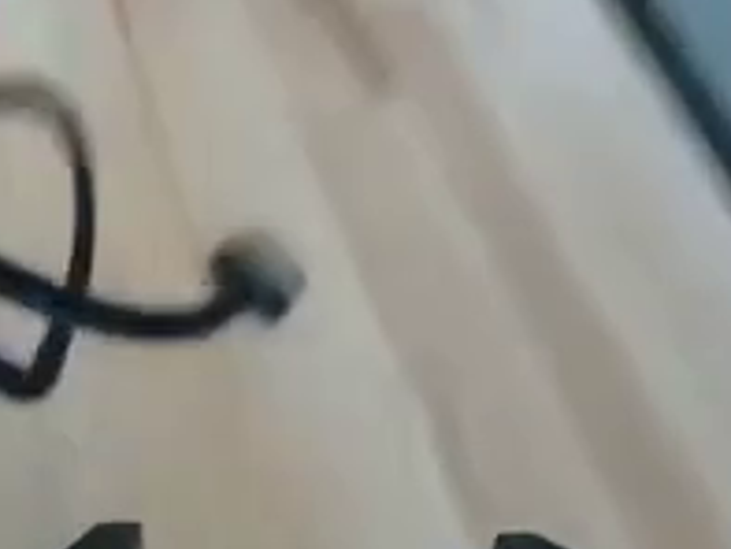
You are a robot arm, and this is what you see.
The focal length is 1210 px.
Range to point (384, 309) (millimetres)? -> Its depth is about 359 millimetres.
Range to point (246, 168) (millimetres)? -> Its depth is about 376 millimetres.
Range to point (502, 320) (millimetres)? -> Its depth is about 368 millimetres.
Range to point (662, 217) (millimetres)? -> Its depth is about 412 millimetres.
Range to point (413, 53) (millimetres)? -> Its depth is about 428 millimetres.
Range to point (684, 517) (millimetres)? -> Its depth is about 343 millimetres.
